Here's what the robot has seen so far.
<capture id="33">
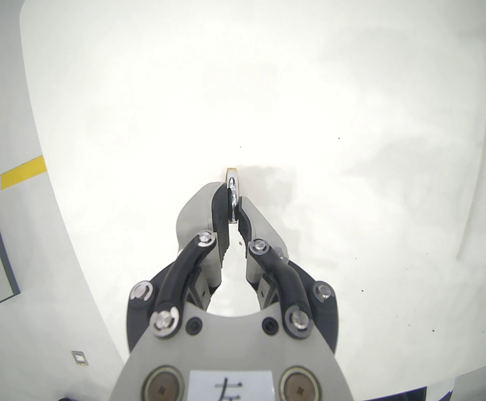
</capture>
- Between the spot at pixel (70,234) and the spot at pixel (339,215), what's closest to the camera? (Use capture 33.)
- The spot at pixel (339,215)
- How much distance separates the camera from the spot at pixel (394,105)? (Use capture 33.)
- 148 mm
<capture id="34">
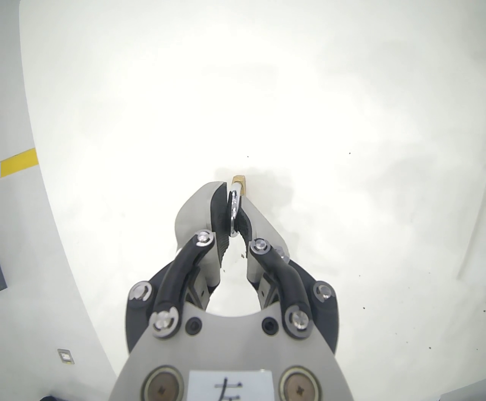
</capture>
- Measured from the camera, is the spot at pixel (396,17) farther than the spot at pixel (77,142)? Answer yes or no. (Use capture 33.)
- No
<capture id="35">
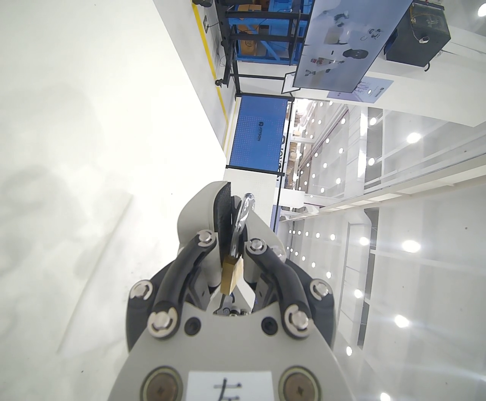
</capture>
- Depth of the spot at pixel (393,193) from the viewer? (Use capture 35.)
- 3782 mm
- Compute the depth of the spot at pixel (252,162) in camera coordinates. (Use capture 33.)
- 171 mm
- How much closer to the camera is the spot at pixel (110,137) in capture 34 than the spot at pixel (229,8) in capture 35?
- 1633 mm
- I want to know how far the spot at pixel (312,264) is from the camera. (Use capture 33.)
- 182 mm
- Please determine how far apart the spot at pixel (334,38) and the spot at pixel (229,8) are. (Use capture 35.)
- 1142 mm
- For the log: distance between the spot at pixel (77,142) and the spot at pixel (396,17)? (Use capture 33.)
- 330 mm
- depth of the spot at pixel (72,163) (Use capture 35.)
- 158 mm
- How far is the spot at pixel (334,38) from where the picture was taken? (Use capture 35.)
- 1728 mm
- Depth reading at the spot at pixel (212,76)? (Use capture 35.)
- 2174 mm
